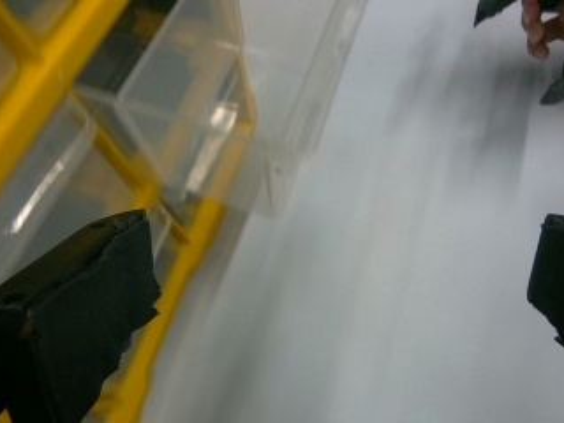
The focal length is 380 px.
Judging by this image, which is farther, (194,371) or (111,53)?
(194,371)

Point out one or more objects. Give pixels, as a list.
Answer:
- clear drawer [302, 87]

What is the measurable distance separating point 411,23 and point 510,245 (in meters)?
0.271

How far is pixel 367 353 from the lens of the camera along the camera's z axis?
29.3 centimetres

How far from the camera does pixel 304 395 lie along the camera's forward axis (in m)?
0.284

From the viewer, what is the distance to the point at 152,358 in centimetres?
28.4

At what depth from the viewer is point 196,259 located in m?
0.311

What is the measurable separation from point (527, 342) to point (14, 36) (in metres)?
0.361

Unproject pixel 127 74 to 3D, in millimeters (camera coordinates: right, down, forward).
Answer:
(-68, -60, 173)

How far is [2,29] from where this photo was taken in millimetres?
122

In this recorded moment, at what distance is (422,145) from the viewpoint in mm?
364

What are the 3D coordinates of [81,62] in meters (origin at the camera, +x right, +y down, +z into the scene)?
(-0.076, -0.057, 0.149)

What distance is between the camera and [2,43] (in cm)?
12.6

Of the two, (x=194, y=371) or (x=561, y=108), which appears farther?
(x=561, y=108)

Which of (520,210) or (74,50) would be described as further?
(520,210)

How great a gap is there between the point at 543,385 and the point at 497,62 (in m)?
0.321

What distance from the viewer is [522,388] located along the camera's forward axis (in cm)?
27.7

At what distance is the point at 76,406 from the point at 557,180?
1.339 feet
